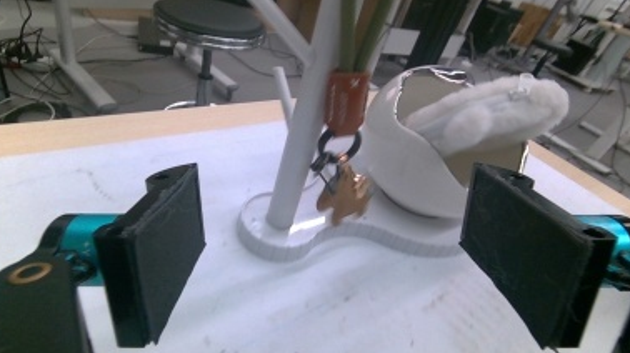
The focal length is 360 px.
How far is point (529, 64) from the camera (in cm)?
334.7
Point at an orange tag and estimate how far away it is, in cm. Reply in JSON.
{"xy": [347, 90], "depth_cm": 18.6}
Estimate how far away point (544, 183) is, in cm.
46.0
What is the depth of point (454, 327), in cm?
24.9
